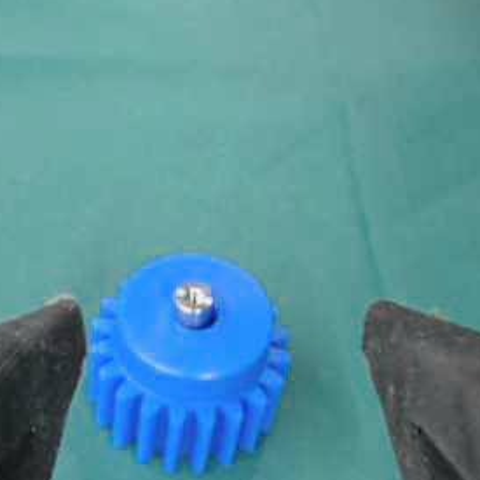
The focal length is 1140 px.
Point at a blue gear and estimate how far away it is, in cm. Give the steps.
Pixel: (178, 391)
Endpoints: (185, 459), (194, 255)
Size in the image = sqrt((194 - 185)^2 + (459 - 255)^2) = 204 px
Physical size: about 6.6 cm
Depth = focal length * physical size / size in the image = 1140 * 6.6 / 204 = 36.9 cm
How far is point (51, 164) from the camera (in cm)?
45.1
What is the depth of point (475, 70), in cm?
52.1
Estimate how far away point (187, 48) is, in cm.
50.8
